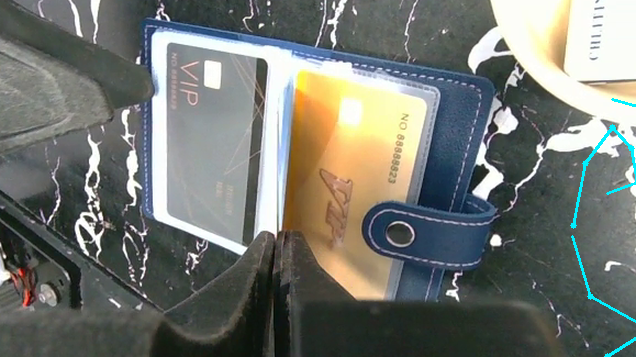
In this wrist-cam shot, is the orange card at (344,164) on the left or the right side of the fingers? right
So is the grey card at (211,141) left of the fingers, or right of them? left
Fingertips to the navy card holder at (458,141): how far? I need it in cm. 7.1 cm
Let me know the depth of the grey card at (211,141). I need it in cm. 19.4 cm
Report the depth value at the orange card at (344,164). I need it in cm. 16.4 cm
